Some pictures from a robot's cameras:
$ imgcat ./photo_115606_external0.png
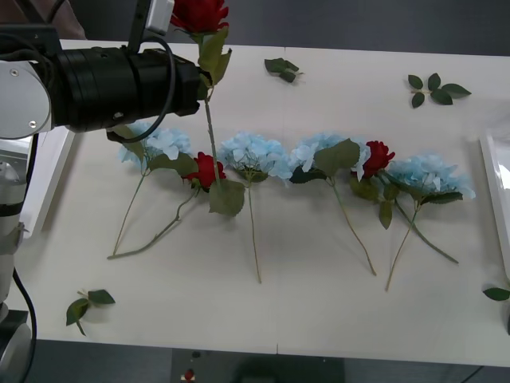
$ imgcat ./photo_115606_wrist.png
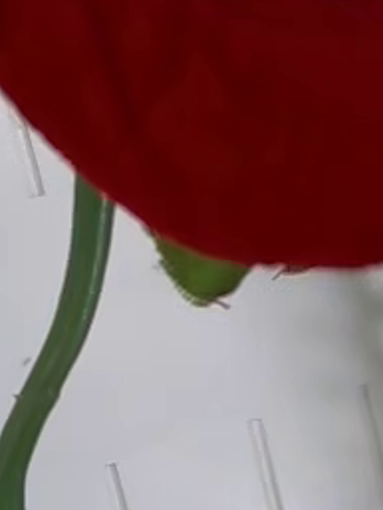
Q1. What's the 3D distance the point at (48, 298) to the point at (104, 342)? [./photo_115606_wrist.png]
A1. 0.027 m

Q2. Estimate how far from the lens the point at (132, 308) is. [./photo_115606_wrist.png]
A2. 0.291 m

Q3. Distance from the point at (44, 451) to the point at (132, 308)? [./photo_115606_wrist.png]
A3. 0.062 m

